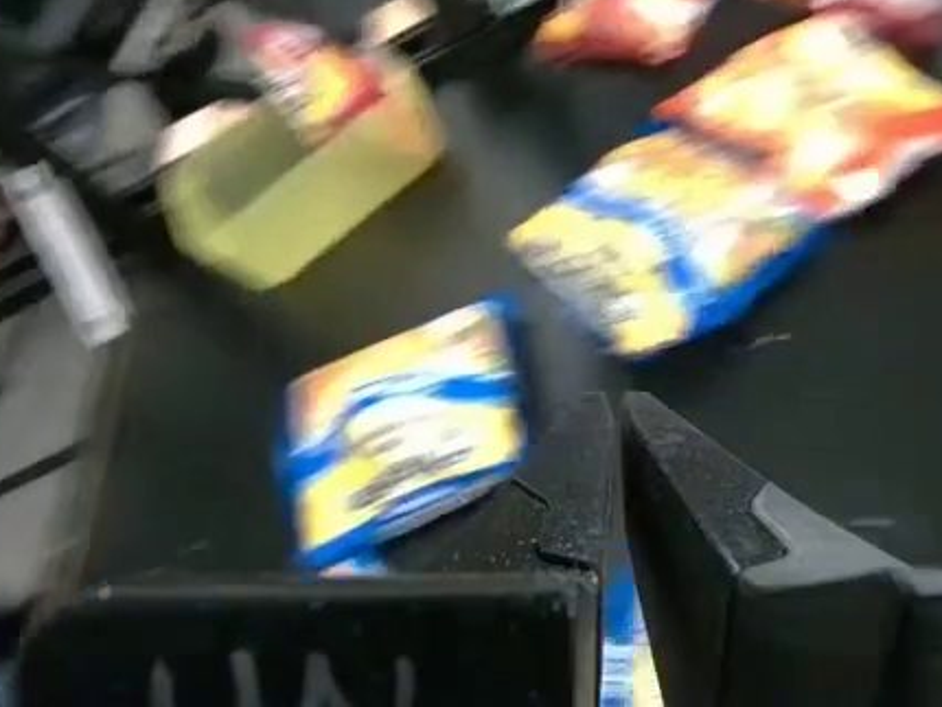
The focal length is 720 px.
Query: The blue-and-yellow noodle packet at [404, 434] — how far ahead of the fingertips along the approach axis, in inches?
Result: Approx. 8.1 in
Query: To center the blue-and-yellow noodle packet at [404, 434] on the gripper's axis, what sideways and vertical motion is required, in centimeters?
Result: Left by 8.4 cm, down by 12.1 cm
